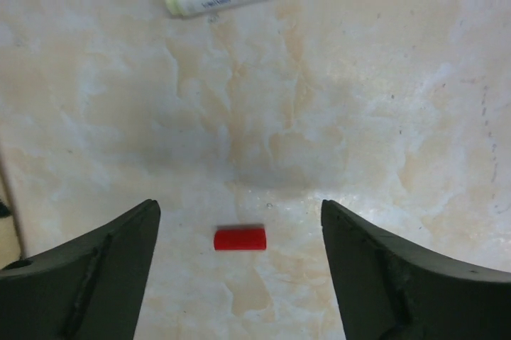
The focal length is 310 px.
The Euclidean distance from the gripper fingertips to the yellow cap is 0.097 m.
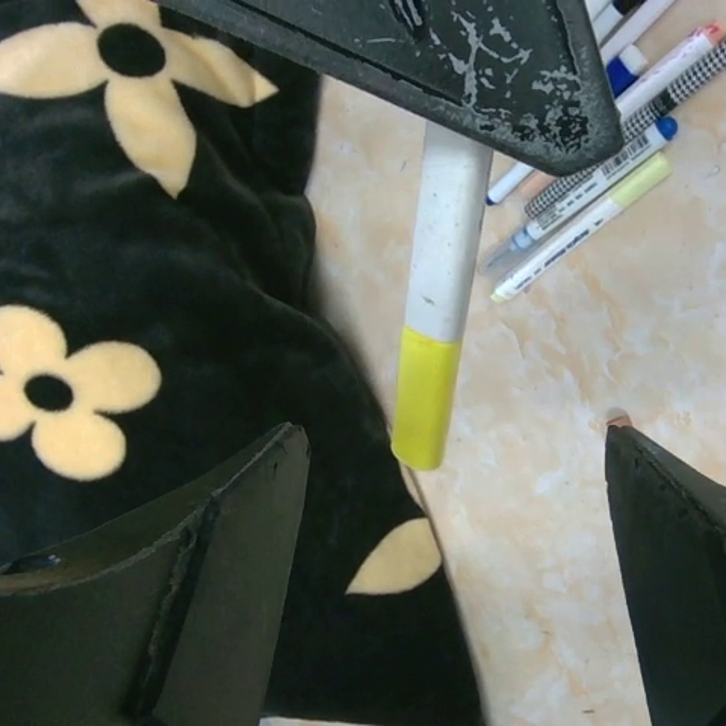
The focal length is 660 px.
The Euclidean distance from the gripper fingertips to the yellow cap at x=428, y=356 is 0.031 m.
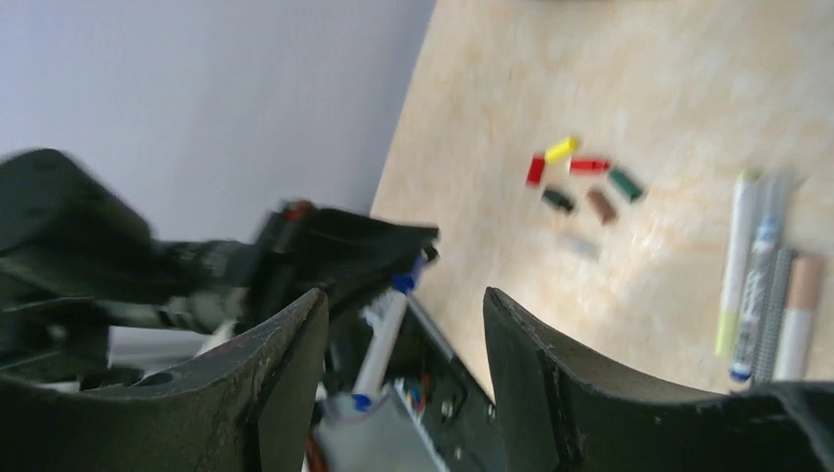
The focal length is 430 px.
The Euclidean distance from the gripper fingertips to the grey pen barrel at x=771, y=322 is 0.249 m.
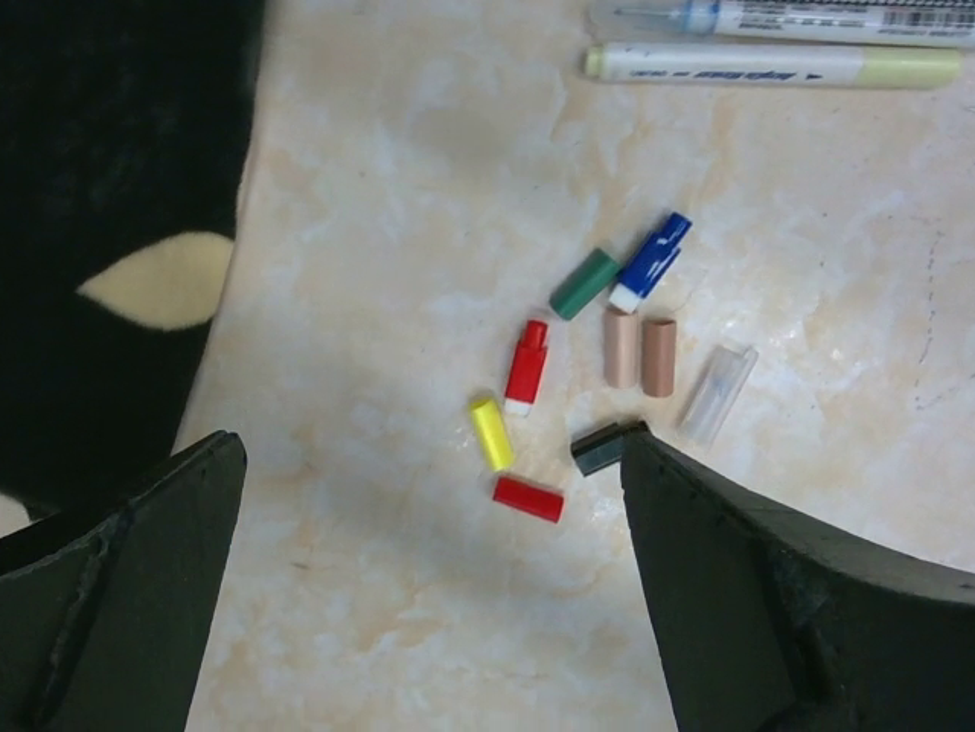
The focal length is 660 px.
The Euclidean distance from the gripper fingertips to the blue pen cap at x=654, y=258 is 0.146 m.
